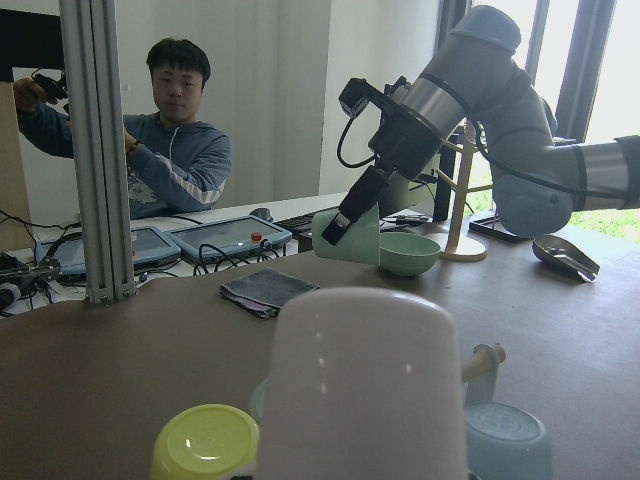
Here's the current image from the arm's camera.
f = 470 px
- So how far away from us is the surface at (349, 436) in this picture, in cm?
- 10.0 cm
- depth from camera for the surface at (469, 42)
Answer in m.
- 0.515 m
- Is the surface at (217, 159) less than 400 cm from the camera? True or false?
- True
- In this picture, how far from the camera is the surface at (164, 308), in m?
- 0.701 m
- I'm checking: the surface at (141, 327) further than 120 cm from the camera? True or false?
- False
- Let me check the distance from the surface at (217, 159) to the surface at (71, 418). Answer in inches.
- 47.0 in
